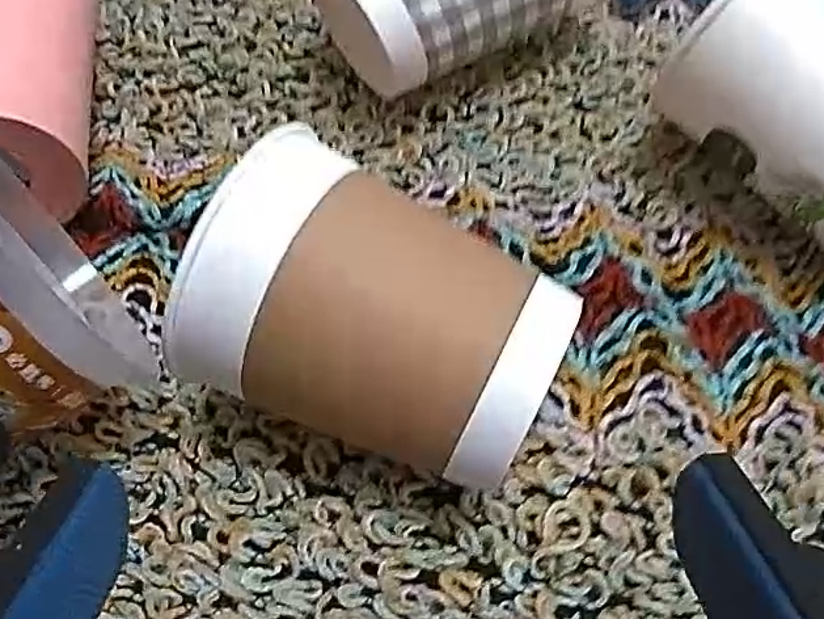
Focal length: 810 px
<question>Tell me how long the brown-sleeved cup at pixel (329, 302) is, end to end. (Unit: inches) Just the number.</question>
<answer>3.3</answer>
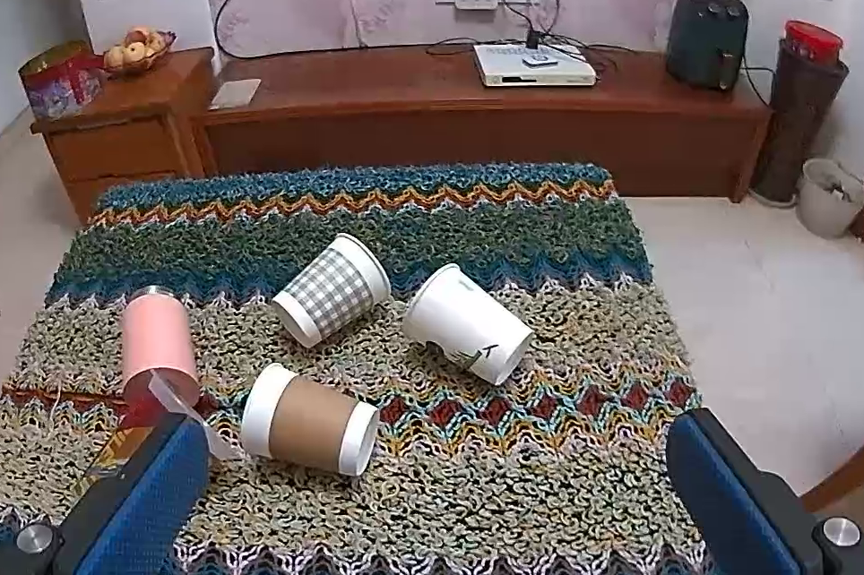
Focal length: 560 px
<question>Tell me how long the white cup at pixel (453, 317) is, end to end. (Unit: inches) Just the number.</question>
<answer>3.7</answer>
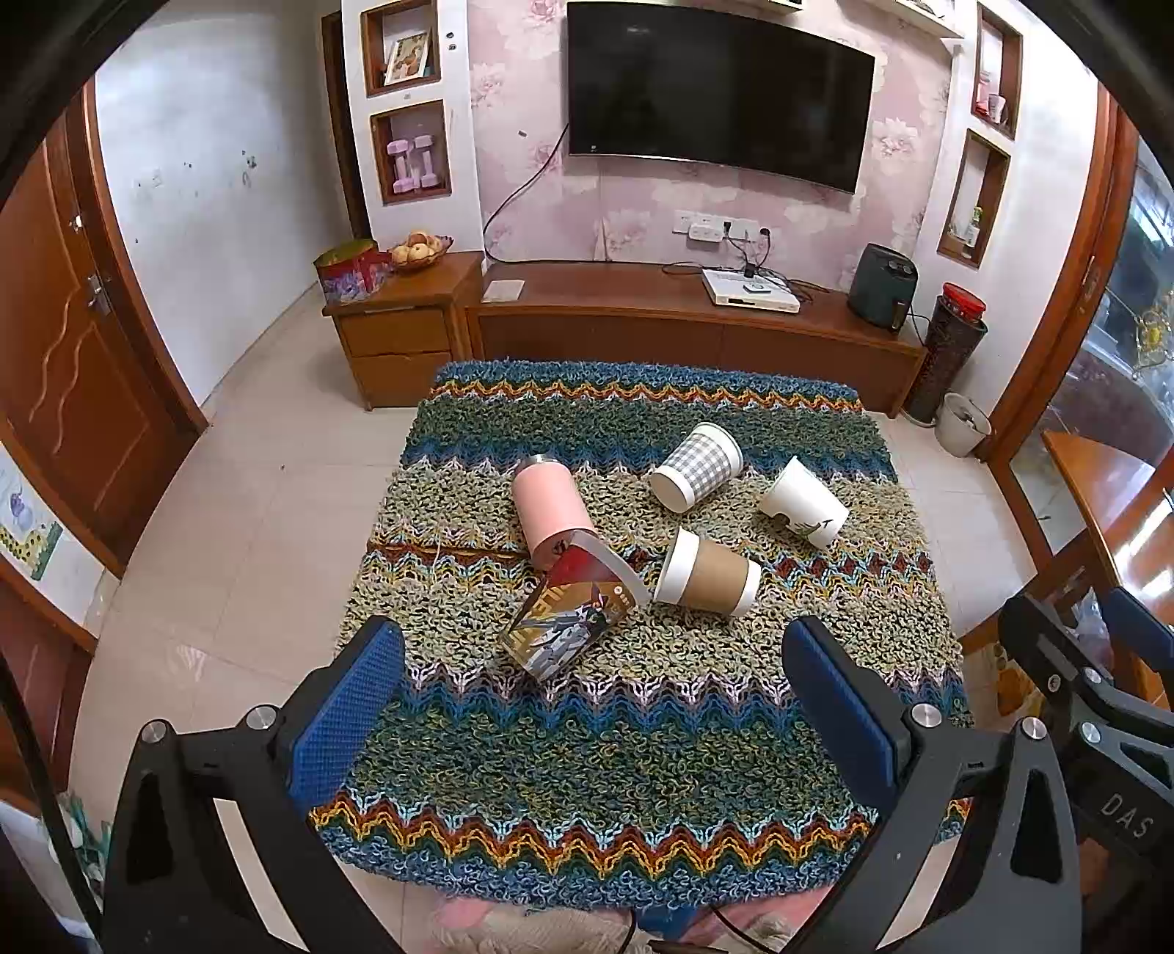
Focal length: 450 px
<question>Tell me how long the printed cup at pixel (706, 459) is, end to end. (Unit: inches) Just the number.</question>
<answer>4.1</answer>
